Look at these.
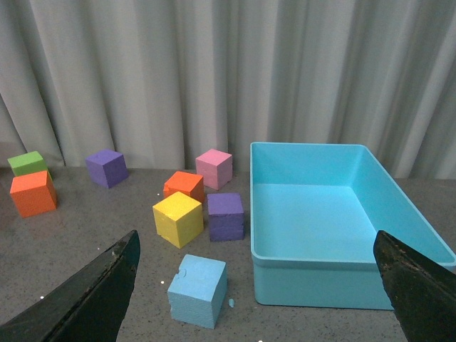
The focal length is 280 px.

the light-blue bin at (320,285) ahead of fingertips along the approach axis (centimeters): 15.9
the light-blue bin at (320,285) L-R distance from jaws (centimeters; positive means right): 10.6
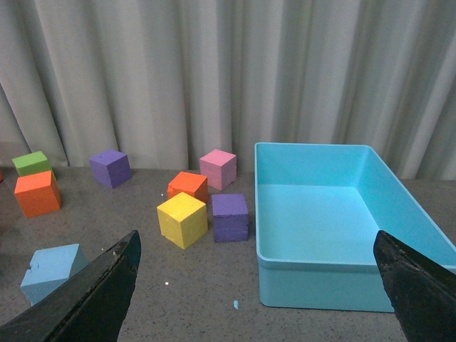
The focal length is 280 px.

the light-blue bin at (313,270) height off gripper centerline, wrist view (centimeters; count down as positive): 19.2
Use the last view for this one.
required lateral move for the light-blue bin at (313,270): right
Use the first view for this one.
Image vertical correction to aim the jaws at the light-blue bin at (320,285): down
